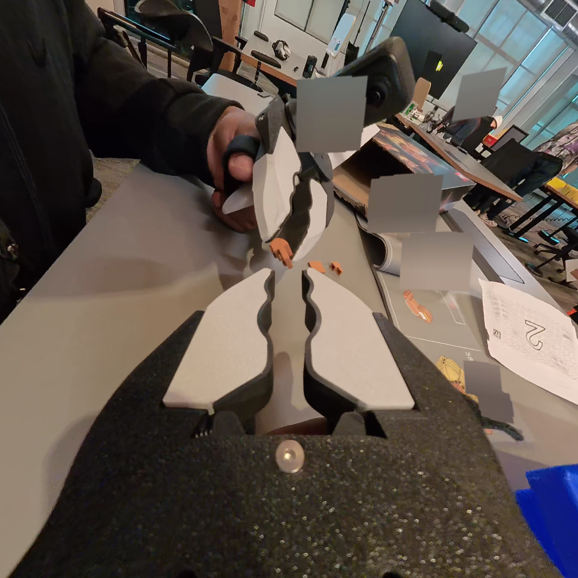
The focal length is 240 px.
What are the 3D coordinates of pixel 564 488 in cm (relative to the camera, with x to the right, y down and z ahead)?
(17.5, 12.7, 15.4)

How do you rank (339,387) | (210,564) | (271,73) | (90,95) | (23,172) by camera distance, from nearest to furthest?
(210,564)
(339,387)
(23,172)
(90,95)
(271,73)

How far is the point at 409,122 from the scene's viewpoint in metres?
2.707

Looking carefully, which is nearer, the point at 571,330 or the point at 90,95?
the point at 90,95

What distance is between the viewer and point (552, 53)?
493.5 cm

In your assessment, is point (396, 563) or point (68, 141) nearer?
point (396, 563)

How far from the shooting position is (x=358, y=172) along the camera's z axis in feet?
1.764

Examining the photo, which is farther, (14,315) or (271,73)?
(271,73)

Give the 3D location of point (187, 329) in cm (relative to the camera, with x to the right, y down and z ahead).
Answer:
(-3.6, 1.4, 8.6)

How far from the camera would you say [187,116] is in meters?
0.252

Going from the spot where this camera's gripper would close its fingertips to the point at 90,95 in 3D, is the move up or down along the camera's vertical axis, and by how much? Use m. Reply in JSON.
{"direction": "up", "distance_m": 0.197}

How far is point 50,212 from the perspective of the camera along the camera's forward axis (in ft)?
0.563

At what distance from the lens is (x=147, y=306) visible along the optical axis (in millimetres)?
179

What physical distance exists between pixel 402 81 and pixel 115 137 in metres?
0.300

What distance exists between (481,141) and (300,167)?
5.113 m

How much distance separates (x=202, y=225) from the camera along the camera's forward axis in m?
0.254

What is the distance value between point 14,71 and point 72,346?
0.152m

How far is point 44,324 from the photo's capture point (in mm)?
149

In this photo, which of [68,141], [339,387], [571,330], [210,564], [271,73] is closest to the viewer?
[210,564]

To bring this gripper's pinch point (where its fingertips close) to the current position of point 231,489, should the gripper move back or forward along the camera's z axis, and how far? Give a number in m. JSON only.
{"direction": "back", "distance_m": 0.099}

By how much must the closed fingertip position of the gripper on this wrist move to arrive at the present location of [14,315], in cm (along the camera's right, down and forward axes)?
(-16.4, 2.5, 0.1)

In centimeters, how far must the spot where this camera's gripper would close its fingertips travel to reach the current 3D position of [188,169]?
22.0

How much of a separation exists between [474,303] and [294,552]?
42.8 centimetres

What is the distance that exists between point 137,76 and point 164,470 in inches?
14.63

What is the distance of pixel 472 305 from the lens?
35.6 cm

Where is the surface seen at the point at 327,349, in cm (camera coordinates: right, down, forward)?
(1.3, 2.0, 7.9)

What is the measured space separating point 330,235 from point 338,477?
0.310 meters
